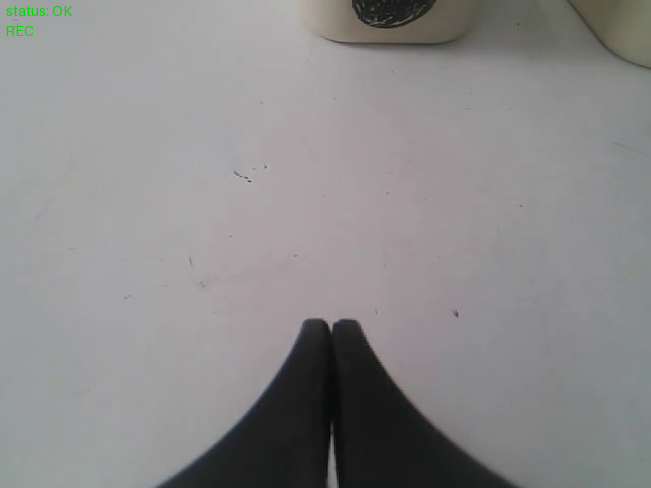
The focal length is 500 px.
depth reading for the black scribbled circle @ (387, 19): 39.6 centimetres
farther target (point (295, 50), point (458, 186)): point (295, 50)
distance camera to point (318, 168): 31.8 centimetres
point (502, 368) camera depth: 23.7 centimetres
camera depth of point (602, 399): 23.1 centimetres
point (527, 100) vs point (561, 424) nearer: point (561, 424)
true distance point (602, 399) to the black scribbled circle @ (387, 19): 30.7 centimetres
